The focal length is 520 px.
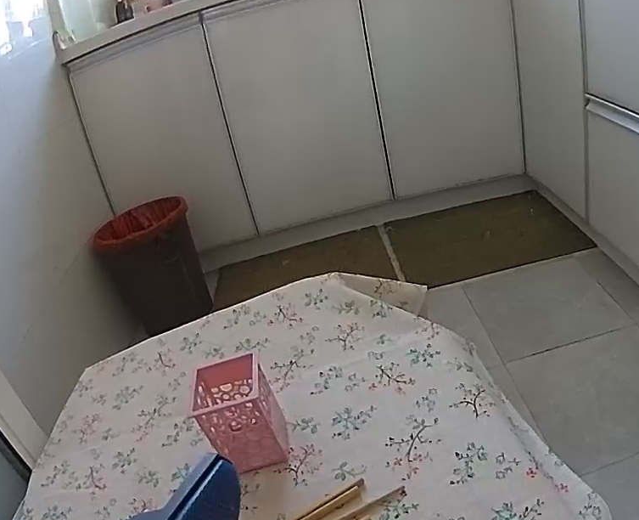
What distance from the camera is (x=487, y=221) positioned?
56.27 inches

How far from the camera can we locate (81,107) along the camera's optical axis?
1314 millimetres

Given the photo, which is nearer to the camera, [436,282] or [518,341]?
[518,341]

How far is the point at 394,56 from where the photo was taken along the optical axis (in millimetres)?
1309

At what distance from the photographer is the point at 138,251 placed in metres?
1.202

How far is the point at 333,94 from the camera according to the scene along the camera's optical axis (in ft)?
4.440

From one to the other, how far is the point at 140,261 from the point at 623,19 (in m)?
1.147

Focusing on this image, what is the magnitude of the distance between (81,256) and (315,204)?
0.667 meters

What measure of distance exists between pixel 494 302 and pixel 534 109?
57.4 cm

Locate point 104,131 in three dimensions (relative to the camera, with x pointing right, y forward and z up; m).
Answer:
(-0.615, 1.351, 0.360)

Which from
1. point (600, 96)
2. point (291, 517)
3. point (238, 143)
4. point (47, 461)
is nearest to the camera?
point (291, 517)

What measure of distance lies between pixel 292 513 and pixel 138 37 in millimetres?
1225

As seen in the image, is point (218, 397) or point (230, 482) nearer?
point (230, 482)

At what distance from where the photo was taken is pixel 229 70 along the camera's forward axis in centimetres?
130.5

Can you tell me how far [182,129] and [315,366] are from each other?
3.075 ft

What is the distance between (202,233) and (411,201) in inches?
24.51

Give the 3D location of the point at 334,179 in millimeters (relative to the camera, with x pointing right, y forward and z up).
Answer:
(38, 1467, 225)

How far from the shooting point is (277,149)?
1.417 m

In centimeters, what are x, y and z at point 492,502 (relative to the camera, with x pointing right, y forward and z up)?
(14.8, 41.3, -21.7)

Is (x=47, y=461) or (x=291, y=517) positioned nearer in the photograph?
(x=291, y=517)

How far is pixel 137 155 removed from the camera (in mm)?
1394

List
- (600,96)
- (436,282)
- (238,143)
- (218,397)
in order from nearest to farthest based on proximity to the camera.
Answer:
(218,397) → (600,96) → (436,282) → (238,143)

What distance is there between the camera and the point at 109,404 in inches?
27.93
